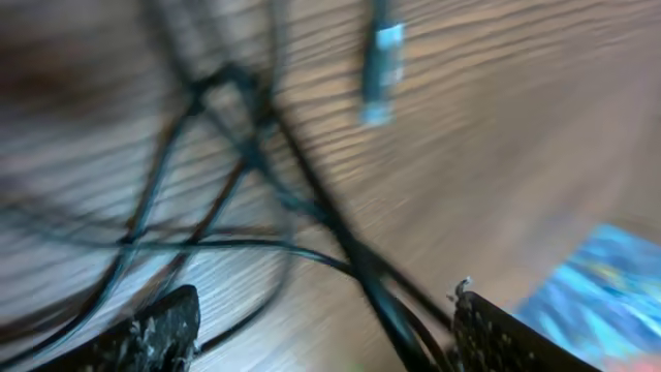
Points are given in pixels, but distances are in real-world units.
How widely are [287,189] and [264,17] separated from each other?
7.8 cm

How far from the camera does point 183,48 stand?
11.8 cm

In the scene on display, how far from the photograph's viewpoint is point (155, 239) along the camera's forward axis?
0.461 ft

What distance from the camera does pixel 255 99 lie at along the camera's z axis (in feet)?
0.460

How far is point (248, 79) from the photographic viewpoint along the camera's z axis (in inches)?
5.32

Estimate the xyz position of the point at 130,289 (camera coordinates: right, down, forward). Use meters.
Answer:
(-0.086, 0.044, 0.143)

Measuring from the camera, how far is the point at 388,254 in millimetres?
243

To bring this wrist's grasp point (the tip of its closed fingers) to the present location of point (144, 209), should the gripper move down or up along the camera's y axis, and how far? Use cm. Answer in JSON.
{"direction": "up", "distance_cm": 2.5}

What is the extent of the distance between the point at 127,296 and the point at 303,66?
0.125 metres

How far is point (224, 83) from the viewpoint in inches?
5.13

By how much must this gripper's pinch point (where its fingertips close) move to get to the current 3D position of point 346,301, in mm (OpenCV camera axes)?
(11, 47, 142)

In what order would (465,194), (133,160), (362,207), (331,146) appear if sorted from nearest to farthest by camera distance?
(133,160) < (331,146) < (362,207) < (465,194)

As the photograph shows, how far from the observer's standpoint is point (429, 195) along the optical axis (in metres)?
0.241

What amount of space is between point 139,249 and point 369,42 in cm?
13.7

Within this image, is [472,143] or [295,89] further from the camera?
[472,143]

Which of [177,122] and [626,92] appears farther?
[626,92]

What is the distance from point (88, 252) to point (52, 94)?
6.0cm

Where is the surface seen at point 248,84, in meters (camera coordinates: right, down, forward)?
(-0.034, -0.041, 0.136)

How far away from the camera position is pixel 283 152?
0.158 meters

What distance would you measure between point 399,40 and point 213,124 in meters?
0.100

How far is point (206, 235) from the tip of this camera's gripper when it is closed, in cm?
8.1

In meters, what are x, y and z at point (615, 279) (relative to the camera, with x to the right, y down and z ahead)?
(0.567, 0.186, 0.664)

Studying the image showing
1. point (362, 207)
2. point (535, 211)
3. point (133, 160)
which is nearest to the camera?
point (133, 160)

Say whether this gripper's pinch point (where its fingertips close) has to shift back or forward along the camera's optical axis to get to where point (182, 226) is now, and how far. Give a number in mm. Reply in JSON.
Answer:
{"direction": "forward", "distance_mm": 49}

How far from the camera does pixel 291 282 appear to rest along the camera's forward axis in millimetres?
198

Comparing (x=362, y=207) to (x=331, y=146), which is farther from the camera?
(x=362, y=207)

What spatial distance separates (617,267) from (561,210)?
37.7 cm
